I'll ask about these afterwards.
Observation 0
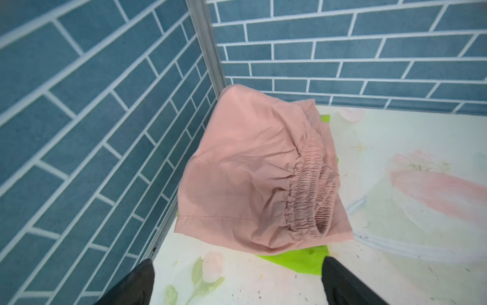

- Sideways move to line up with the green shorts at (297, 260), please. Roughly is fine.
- Right 4 in.
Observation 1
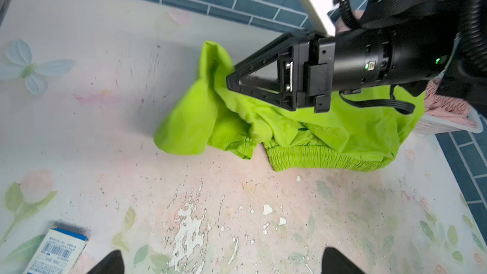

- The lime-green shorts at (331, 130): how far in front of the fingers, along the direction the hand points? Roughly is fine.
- ~12 in.
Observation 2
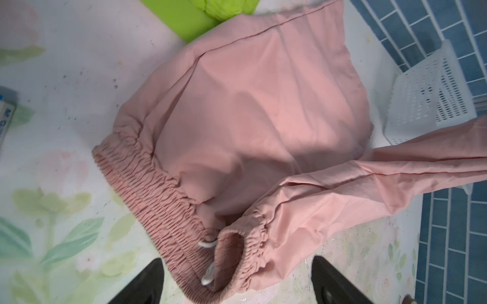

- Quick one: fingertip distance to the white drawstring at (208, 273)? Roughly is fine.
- ~5 in.
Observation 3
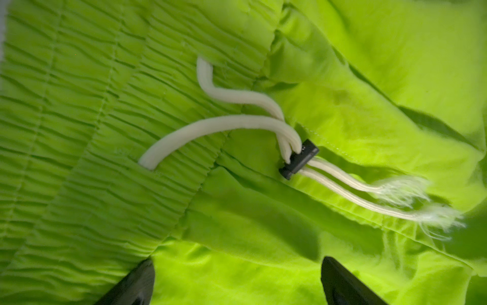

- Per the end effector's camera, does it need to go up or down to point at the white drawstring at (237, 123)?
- Up.
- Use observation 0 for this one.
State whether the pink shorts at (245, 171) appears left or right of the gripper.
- Right.
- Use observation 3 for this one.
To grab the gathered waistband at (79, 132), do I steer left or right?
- Left.
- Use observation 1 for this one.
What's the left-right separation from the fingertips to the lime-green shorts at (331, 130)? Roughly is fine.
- Right 9 in.
